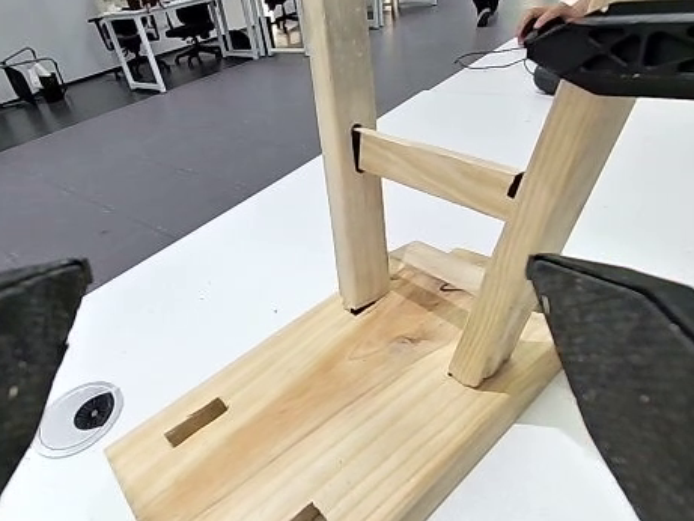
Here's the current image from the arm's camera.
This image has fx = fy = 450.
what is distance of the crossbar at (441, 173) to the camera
Its depth is about 23 centimetres.
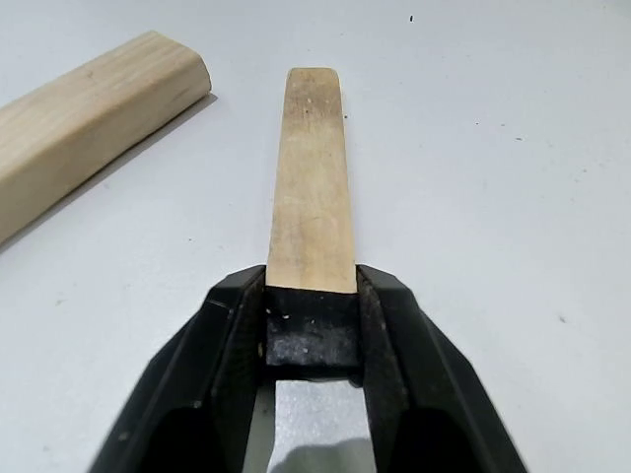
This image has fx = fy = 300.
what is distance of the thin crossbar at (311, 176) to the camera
Its depth is about 11 centimetres.
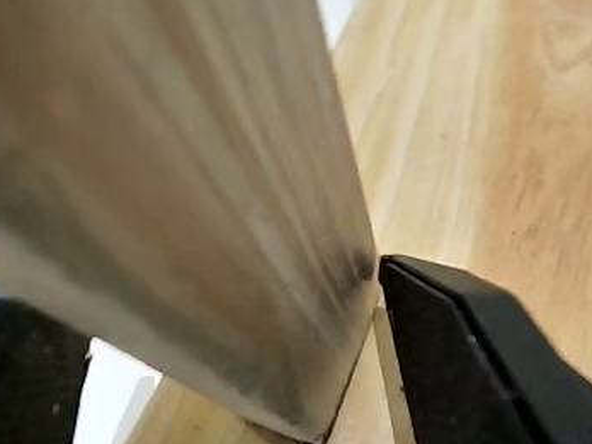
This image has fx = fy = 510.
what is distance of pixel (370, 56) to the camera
Its depth is about 16 centimetres.
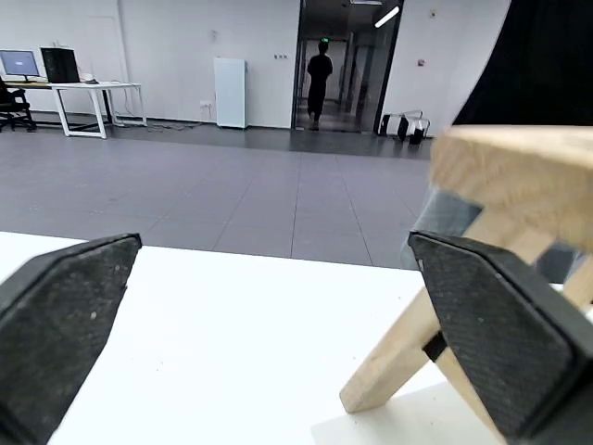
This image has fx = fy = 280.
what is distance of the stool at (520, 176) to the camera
Its depth is about 11 centimetres.
